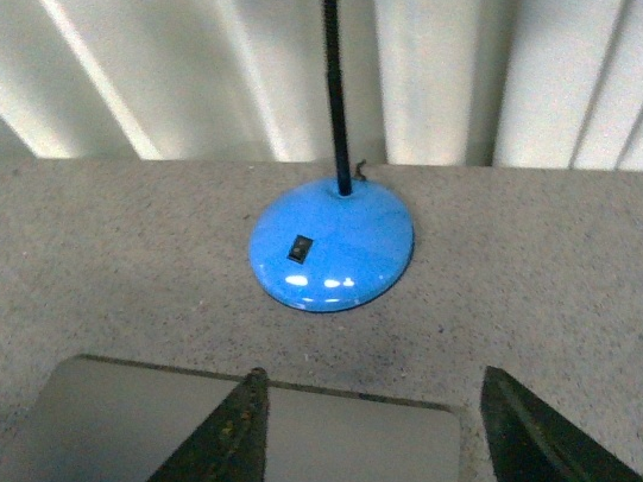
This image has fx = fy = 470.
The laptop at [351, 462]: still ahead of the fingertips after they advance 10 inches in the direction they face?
nope
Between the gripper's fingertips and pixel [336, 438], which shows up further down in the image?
pixel [336, 438]
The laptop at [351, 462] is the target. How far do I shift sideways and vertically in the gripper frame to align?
0.2 inches right and 6.9 inches down
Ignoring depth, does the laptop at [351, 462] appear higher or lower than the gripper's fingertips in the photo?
lower
